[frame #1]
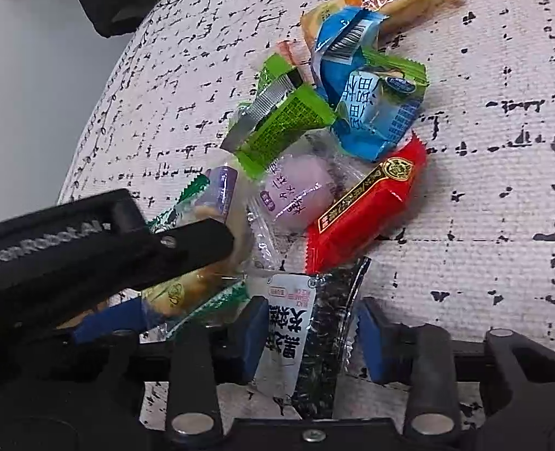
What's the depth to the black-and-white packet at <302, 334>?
5.1 inches
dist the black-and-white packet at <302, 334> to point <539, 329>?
3.1 inches
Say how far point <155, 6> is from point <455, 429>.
22.6 inches
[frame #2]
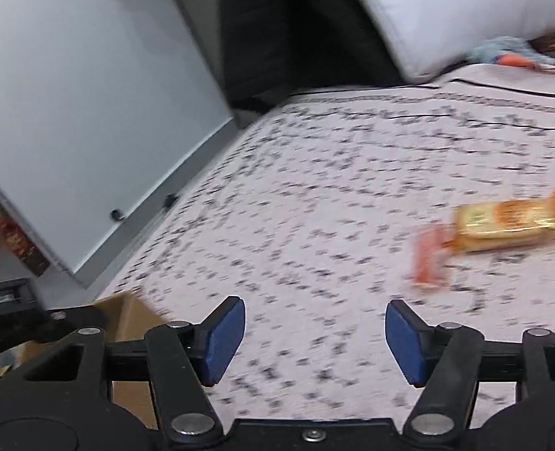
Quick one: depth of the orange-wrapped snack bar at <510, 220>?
10.8 inches
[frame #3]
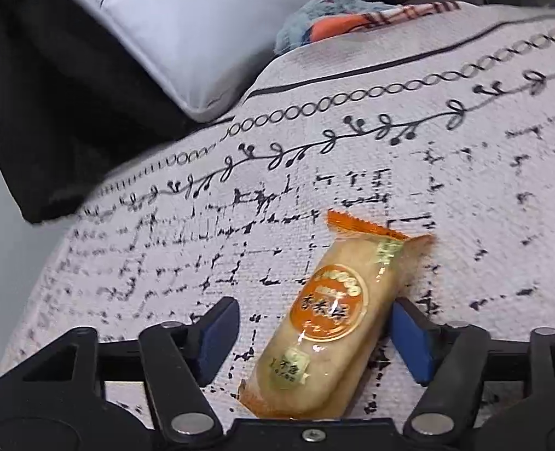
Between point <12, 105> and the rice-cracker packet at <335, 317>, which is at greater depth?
point <12, 105>
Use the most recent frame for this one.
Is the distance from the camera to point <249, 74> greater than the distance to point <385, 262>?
yes
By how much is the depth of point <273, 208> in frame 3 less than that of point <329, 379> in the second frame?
1.8 inches
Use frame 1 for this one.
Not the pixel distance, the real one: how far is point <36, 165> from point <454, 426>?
56.9 inches
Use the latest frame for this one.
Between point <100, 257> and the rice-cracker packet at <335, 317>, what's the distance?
10.6 inches
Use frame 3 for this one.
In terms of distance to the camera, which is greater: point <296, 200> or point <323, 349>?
point <296, 200>
